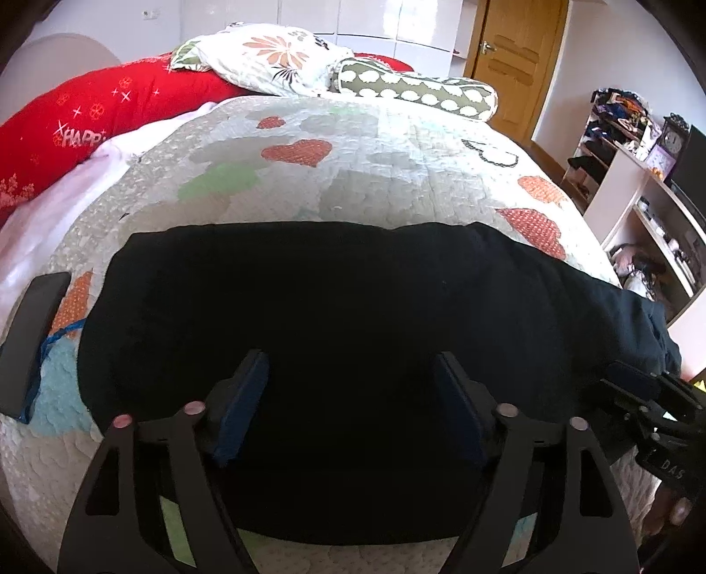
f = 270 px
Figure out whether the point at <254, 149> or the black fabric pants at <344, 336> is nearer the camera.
Looks like the black fabric pants at <344, 336>.
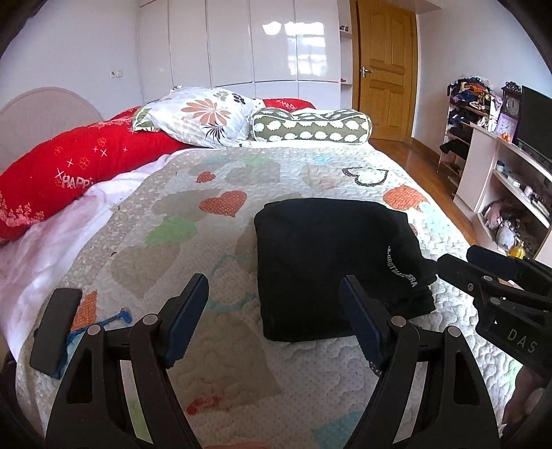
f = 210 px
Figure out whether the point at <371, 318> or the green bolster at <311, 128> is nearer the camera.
Looks like the point at <371, 318>.
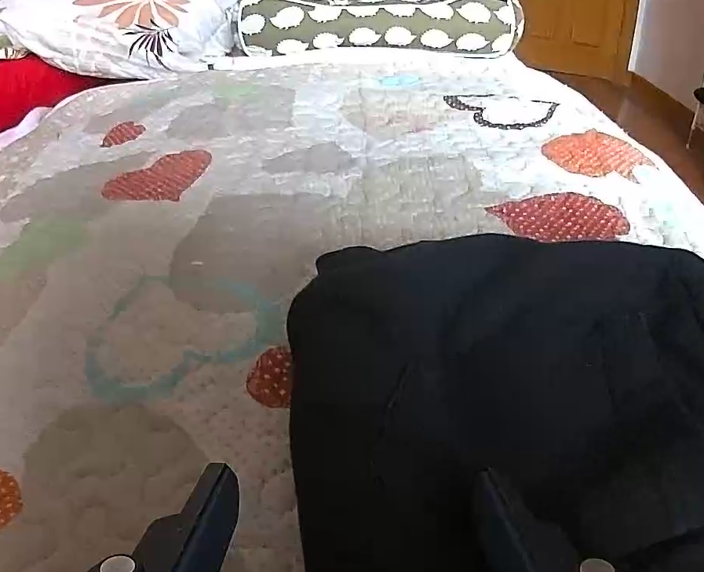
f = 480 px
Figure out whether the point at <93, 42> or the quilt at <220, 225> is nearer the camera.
Looks like the quilt at <220, 225>.
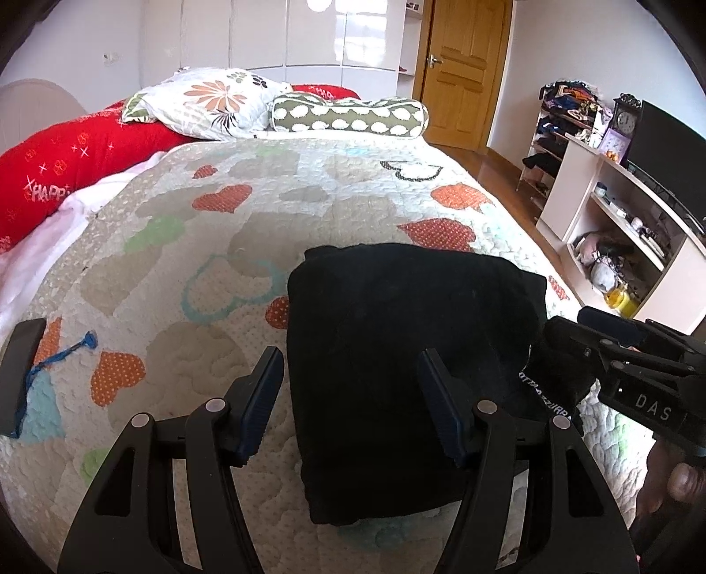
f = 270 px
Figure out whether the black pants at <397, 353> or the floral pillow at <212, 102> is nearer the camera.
Looks like the black pants.
